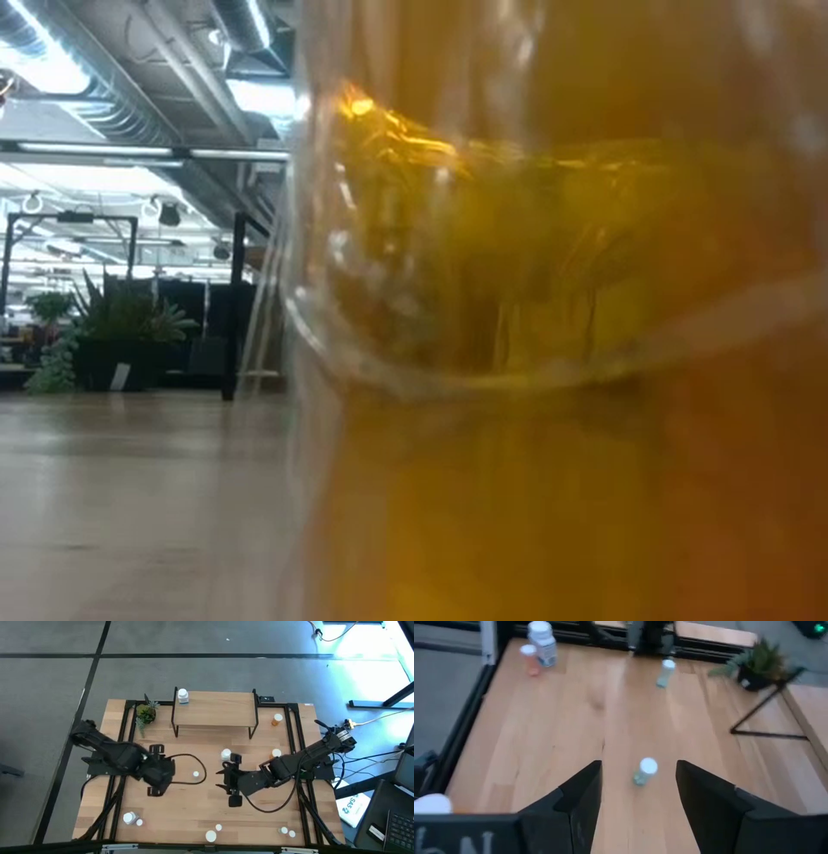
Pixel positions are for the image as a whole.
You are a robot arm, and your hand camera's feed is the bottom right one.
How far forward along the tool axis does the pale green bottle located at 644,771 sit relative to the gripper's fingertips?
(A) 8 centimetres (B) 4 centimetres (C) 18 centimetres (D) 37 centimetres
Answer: C
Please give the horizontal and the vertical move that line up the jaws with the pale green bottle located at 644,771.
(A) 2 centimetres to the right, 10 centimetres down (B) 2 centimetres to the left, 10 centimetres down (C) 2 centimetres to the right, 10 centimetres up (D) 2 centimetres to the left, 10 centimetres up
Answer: A
